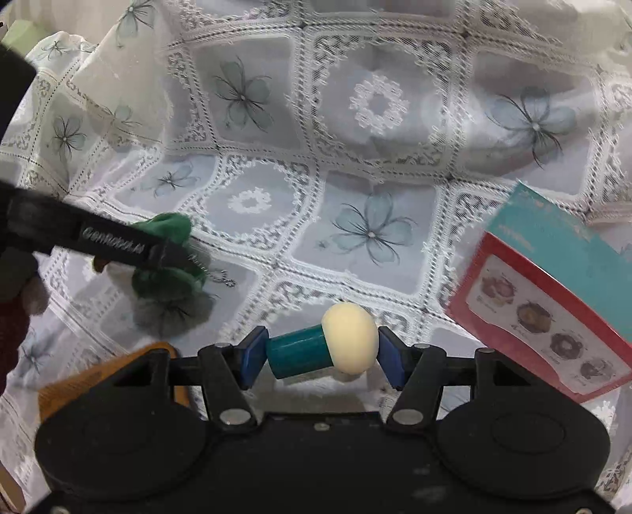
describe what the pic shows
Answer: A black gripper with blue pads has a teal and cream object between its fingers, above a patterned cloth with a red and teal box, a green fuzzy item with a chain and a flat brown item on it.
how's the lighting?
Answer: Bright at the top, fairly clear overall
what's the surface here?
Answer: It's a pale grey and white tablecloth with a floral, lace-like pattern.
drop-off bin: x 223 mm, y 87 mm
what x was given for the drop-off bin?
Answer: The drop-off bin's x is 223 mm.
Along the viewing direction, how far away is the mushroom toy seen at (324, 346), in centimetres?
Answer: 13.0 centimeters
